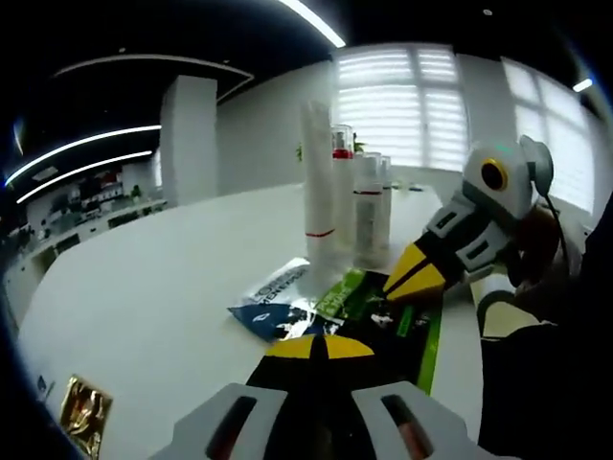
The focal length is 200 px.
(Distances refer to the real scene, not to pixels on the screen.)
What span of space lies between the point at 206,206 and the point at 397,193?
85.8 cm

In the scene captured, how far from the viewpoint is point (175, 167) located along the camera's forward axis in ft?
6.663

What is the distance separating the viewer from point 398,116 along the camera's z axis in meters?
1.893

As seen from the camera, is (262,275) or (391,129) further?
(391,129)

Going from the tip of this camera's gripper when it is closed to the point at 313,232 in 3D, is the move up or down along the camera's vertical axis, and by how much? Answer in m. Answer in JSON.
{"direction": "up", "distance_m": 0.061}

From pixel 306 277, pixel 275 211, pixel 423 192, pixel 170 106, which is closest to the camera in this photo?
pixel 306 277

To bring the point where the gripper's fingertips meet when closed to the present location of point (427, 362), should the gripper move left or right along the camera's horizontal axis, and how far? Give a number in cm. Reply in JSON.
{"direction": "right", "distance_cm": 7.1}

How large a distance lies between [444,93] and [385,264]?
8.474ft

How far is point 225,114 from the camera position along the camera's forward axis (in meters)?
3.035

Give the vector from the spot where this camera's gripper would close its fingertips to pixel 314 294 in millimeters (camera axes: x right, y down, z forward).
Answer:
(1, -8, 37)

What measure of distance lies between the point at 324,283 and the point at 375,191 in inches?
3.94

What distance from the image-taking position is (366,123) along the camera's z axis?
210.2 centimetres

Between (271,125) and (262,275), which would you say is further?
(271,125)

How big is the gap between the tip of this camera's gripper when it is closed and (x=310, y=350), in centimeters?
3.3

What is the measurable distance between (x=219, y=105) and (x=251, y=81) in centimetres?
94.5

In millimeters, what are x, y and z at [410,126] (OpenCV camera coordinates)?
(1088, -1340, 1875)

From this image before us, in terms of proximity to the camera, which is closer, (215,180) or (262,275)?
(262,275)

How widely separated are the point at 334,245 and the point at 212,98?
10.644ft

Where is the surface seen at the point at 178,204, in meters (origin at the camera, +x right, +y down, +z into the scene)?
(-1.799, -0.494, 2.182)

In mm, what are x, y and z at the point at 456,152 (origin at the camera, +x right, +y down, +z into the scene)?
(1577, -1005, 1711)

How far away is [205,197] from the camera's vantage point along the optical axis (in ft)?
8.255

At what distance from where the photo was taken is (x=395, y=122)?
1942mm

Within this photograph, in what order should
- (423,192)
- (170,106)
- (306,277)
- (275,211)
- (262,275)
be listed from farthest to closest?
(170,106) > (423,192) > (275,211) > (262,275) > (306,277)

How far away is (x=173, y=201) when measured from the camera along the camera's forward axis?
222.2cm

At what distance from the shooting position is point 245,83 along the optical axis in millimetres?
2582

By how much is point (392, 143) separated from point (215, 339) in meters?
2.479

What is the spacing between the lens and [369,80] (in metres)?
1.866
